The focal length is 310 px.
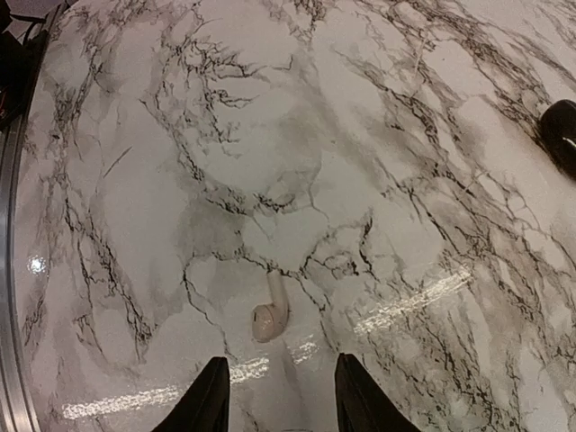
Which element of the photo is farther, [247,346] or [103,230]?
[103,230]

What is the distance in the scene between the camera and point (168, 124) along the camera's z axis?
195 millimetres

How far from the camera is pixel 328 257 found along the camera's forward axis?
0.146 meters

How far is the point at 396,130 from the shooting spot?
16.5 cm

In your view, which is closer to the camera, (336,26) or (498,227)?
(498,227)

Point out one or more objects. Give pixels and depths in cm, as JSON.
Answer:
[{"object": "earbud", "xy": [271, 315], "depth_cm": 14.1}]

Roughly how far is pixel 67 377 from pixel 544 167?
0.322 metres

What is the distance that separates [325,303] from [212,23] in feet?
0.794

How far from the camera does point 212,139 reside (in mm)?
184

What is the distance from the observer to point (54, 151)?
21.5cm

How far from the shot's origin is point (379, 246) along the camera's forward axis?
5.66 inches

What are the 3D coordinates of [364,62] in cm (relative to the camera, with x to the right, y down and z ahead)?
(5.7, -10.2, 18.7)

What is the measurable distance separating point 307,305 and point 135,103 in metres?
0.193

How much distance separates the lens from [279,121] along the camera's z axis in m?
0.180

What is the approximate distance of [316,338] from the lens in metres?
0.134

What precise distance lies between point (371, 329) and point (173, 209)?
12.3cm

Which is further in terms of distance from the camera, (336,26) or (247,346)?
(336,26)

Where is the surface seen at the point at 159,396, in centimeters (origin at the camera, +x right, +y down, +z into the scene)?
(-6.3, 9.4, 13.4)
